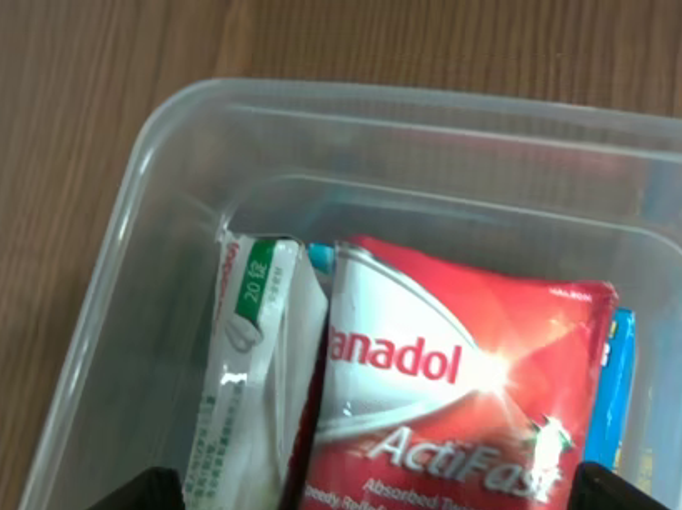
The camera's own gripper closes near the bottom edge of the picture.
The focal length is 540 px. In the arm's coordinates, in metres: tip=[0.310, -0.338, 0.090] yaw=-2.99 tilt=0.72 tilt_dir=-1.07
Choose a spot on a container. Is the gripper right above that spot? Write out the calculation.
Container: at (679, 209)
Going straight down, the gripper lands at: (388, 480)
Offset right in the picture ≈ 0.081 m
Offset up in the picture ≈ 0.080 m
Picture right, in the arm's axes = (cos(yaw), sin(yaw)) = (cos(-2.99), sin(-2.99)) = (-0.989, -0.151)
Picture up, in the arm's axes = (-sin(yaw), cos(yaw)) = (0.151, -0.989)
Move = offset right * picture right + offset up * picture up = 0.081 * (-0.989, -0.151) + 0.080 * (0.151, -0.989) = (-0.068, -0.091) m
Goal = tip + move = (0.310, -0.338) + (-0.068, -0.091) = (0.242, -0.429) m
Distance to move = sqrt((-0.068)^2 + (-0.091)^2) = 0.114 m
Lined up (within 0.02 m)? 0.114 >= 0.02, so no
